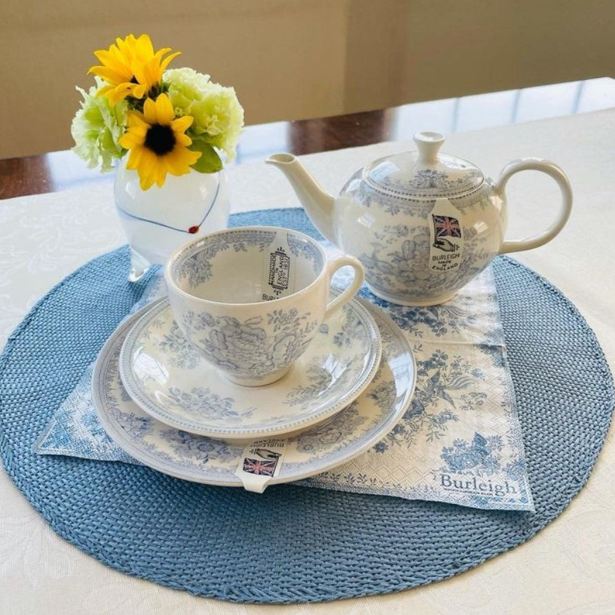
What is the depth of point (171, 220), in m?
0.73
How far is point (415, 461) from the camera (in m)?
0.51
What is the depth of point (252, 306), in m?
0.54
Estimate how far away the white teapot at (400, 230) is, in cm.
64.3
